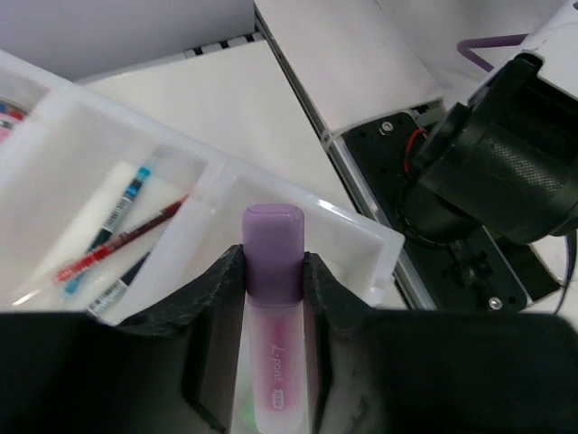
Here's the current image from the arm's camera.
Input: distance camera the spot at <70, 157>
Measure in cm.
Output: 25.1 cm
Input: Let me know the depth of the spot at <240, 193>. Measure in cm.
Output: 23.2 cm
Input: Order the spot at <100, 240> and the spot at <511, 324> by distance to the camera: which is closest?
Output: the spot at <511, 324>
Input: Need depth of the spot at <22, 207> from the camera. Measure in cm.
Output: 23.1 cm
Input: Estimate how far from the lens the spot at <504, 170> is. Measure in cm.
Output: 17.7 cm
